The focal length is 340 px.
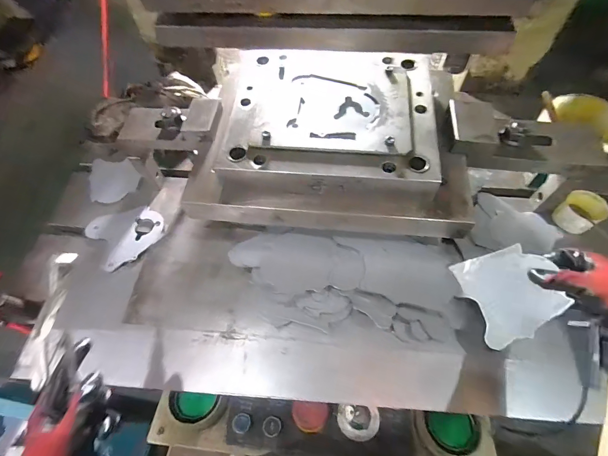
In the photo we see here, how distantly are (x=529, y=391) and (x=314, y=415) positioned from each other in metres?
0.33

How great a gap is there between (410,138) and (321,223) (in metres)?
0.18

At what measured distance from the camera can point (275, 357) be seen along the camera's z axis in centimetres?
54.8

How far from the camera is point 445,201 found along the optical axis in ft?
1.68

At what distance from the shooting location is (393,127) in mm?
498

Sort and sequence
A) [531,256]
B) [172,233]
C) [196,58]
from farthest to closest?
1. [196,58]
2. [172,233]
3. [531,256]

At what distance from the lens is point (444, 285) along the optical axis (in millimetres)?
526

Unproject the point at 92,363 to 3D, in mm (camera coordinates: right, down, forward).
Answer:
(-335, 214, 532)

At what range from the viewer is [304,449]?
53.2cm

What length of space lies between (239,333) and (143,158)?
377 mm

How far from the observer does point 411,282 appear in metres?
0.54

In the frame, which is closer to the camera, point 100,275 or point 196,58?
point 100,275

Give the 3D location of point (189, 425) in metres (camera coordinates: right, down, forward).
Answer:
(-0.190, 0.327, 0.556)

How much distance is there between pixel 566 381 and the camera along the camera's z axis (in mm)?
483

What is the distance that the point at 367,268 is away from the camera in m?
0.54

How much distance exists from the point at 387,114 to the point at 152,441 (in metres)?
0.65

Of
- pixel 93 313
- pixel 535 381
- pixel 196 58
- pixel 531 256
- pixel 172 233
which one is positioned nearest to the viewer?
pixel 531 256

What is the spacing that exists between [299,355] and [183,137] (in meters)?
0.42

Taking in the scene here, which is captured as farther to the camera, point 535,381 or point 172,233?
point 172,233

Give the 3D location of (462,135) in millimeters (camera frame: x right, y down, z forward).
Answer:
(243, -141, 513)

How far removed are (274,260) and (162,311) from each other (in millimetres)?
222

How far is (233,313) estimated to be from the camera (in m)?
0.57

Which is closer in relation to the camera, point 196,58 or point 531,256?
point 531,256
